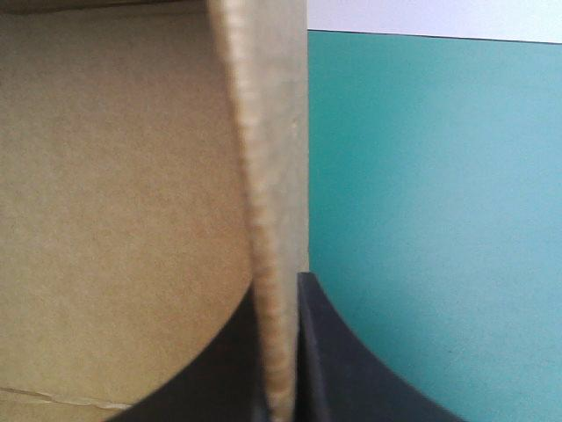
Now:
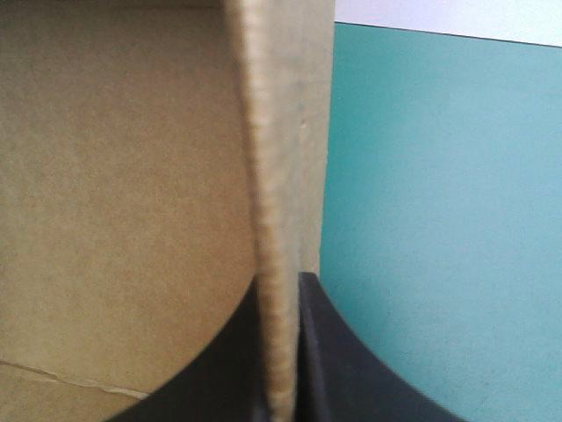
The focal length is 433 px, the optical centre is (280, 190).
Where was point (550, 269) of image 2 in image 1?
[504, 247]
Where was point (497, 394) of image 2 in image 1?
[455, 360]
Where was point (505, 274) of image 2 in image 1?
[463, 253]
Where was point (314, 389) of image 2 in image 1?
on the gripper
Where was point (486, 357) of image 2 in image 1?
[445, 328]
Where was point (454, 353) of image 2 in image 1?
[417, 325]
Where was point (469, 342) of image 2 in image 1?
[430, 315]
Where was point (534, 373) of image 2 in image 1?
[488, 341]
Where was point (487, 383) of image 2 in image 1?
[446, 351]
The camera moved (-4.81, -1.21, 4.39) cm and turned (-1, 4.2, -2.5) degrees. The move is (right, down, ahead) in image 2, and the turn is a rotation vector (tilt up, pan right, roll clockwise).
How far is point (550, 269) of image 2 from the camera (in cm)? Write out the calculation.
In image 1: (504, 247)
Lens distortion: small
Corrected for the turn = (504, 247) rotated by (1, -4.2, 2.5) degrees = (462, 246)
Parallax in x = 462 − 550 = -88 px
Pixels from centre = 462 − 280 = 182 px
Depth = (focal length × move right − pixels from centre × move ahead) / parallax = (433 × (-4.81) − 182 × 4.39) / (-88) = (-2082.73 − 798.98) / (-88) = -2881.71 / (-88) = 32.7 cm
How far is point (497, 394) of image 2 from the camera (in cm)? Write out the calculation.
In image 1: (455, 360)
Lens distortion: small
Corrected for the turn = (455, 360) rotated by (1, -4.2, 2.5) degrees = (411, 354)
Parallax in x = 411 − 497 = -86 px
Pixels from centre = 411 − 280 = 131 px
Depth = (focal length × move right − pixels from centre × move ahead) / parallax = (433 × (-4.81) − 131 × 4.39) / (-86) = (-2082.73 − 575.09) / (-86) = -2657.82 / (-86) = 30.9 cm
